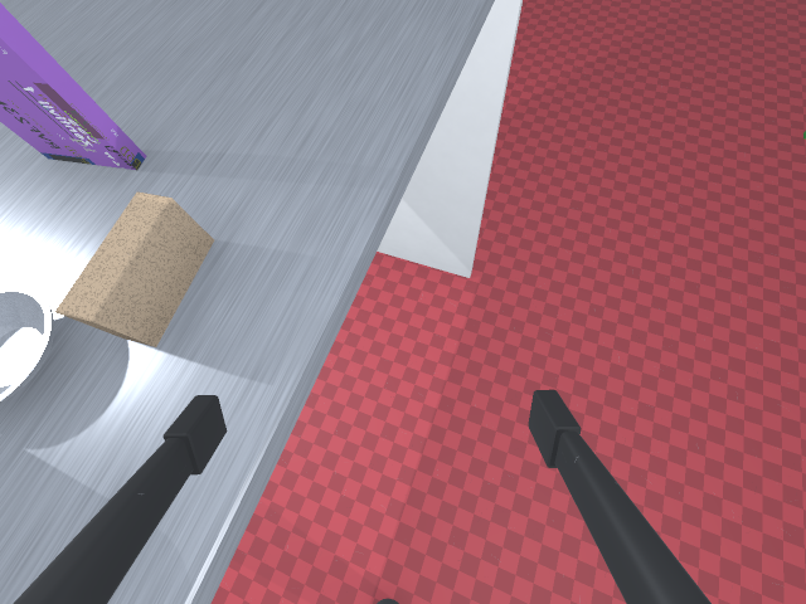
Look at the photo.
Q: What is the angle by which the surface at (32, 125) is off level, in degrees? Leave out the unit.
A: 90
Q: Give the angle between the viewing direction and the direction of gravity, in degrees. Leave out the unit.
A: 24
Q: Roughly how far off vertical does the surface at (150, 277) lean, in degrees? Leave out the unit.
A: 0
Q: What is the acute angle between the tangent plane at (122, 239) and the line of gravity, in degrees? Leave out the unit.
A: 90
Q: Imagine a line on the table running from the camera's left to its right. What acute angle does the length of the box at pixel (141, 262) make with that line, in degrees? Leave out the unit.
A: 75
